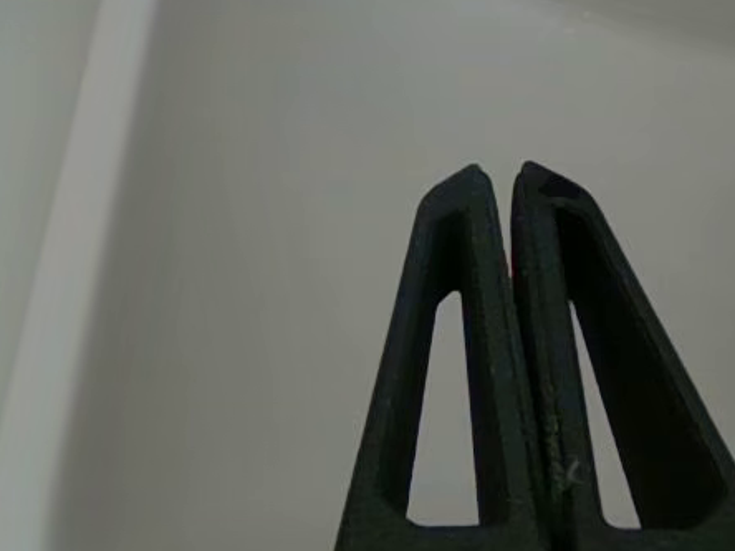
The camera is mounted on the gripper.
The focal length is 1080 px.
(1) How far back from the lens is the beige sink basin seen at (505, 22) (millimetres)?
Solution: 447 mm
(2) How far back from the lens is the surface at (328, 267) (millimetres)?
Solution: 362 mm
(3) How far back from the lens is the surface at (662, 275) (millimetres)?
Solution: 405 mm
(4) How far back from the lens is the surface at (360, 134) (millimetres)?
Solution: 397 mm
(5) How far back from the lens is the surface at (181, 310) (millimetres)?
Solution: 291 mm
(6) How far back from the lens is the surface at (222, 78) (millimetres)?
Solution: 336 mm
